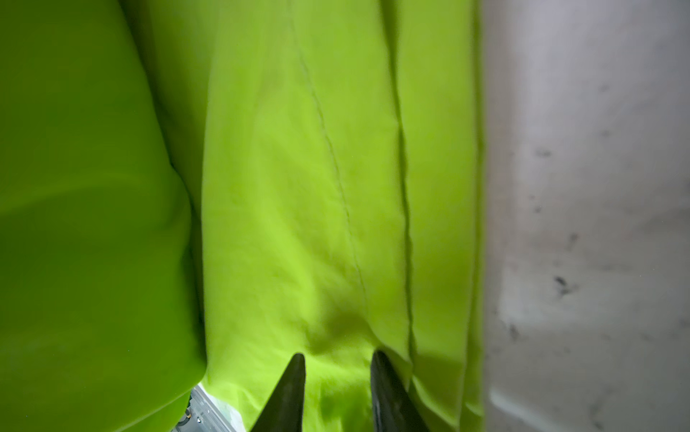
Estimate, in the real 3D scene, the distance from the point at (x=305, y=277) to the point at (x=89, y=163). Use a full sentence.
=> The point at (x=305, y=277) and the point at (x=89, y=163) sit about 103 mm from each other.
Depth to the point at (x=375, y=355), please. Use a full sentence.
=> In this image, the depth of the point at (x=375, y=355) is roughly 87 mm.
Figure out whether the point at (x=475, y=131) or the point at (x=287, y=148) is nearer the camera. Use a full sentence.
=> Of the point at (x=287, y=148) and the point at (x=475, y=131), the camera is closer to the point at (x=475, y=131).
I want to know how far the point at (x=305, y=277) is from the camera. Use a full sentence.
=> From where the picture was taken, the point at (x=305, y=277) is about 101 mm away.
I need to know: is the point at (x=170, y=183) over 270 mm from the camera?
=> no
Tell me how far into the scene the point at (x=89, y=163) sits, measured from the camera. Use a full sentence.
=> The range from the camera to the point at (x=89, y=163) is 103 mm.
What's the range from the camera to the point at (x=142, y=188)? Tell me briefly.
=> The depth of the point at (x=142, y=188) is 119 mm.
